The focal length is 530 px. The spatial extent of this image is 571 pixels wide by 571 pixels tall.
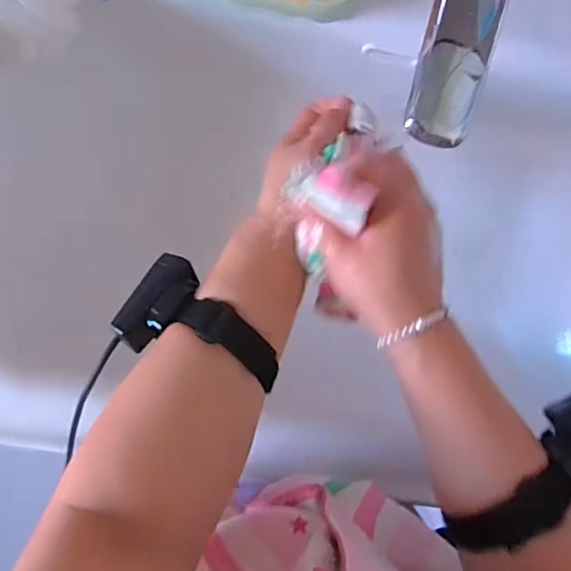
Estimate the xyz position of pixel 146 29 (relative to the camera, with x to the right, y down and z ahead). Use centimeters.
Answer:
(-11.8, -21.9, 43.0)

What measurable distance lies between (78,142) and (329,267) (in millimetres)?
263

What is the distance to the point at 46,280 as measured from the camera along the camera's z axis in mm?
471

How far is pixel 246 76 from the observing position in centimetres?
48.1

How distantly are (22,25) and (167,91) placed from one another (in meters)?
0.134

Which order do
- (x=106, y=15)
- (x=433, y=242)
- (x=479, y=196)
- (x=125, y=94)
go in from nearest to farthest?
1. (x=433, y=242)
2. (x=106, y=15)
3. (x=125, y=94)
4. (x=479, y=196)

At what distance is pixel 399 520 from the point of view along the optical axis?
1.401ft

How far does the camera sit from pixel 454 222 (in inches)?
23.77

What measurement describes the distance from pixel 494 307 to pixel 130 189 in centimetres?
40.6

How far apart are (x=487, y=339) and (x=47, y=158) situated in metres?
0.483

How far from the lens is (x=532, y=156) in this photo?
1.828 feet

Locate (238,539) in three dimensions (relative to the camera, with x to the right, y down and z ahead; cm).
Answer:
(-3.2, 16.4, 35.9)

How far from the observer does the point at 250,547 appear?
0.355 m

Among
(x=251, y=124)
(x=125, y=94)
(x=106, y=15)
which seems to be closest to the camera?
(x=106, y=15)

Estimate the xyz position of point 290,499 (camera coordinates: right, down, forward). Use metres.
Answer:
(0.003, 0.150, 0.389)

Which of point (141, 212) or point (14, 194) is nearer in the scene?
point (14, 194)

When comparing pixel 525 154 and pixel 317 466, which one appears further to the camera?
pixel 525 154

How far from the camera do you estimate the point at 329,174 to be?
32.8 cm

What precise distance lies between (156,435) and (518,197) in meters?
0.458

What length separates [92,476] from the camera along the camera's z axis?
29.2 cm

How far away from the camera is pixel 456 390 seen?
1.085ft

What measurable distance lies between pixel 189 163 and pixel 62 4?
181 millimetres

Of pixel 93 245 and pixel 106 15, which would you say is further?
pixel 93 245
